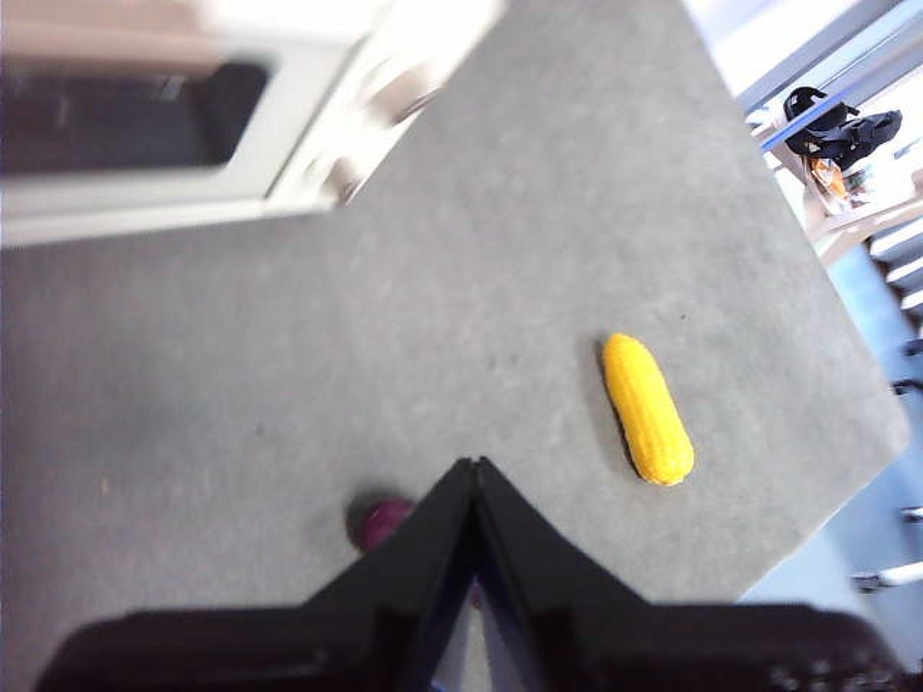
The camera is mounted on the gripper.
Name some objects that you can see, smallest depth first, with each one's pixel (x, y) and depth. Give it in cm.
white toaster oven: [121, 116], 31.8 cm
yellow corn cob: [661, 450], 52.5 cm

